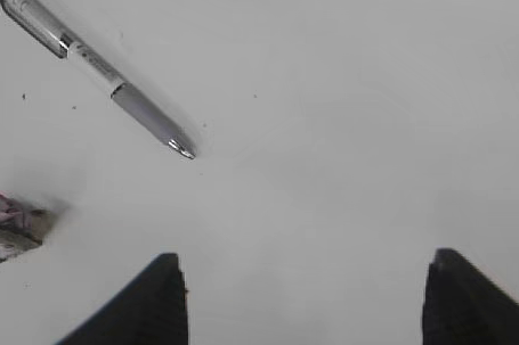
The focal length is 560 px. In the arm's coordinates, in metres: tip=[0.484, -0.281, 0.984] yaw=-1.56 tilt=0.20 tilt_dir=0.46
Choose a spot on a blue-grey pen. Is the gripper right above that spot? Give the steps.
Blue-grey pen: at (17, 1)
Spot straight below the gripper: (326, 110)
Offset right in the image: about -0.166 m
Offset up in the image: about 0.058 m
Image right, in the arm's axes = (cos(yaw), sin(yaw)) = (cos(-1.56), sin(-1.56)) = (0.011, -1.000)
Image up, in the arm's axes = (-sin(yaw), cos(yaw)) = (1.000, 0.011)
Move = offset right * image right + offset up * image up = -0.166 * (0.011, -1.000) + 0.058 * (1.000, 0.011) = (0.056, 0.167) m
Target = tip + move = (0.484, -0.281) + (0.056, 0.167) = (0.540, -0.114) m
Length of the move = sqrt(0.056^2 + 0.167^2) = 0.176 m
Lined up (within 0.02 m)? 0.176 >= 0.02, so no
